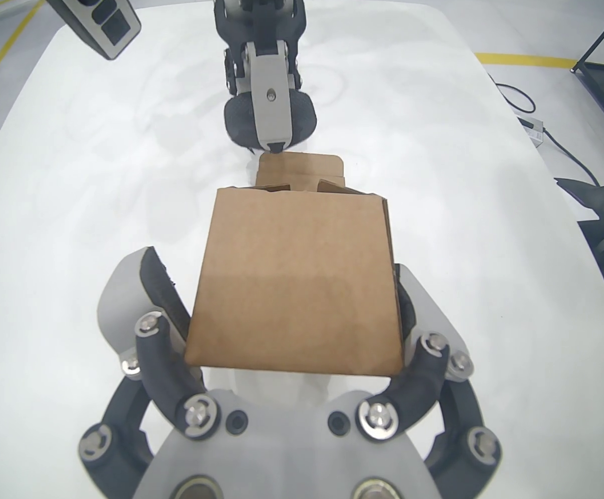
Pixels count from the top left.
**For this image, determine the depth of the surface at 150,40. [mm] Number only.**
287

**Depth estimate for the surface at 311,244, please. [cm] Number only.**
10.3

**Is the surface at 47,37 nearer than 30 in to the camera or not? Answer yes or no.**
no

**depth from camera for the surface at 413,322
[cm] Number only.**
9.1

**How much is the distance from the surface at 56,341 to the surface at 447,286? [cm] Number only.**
29.7

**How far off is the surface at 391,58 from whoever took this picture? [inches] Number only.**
11.8

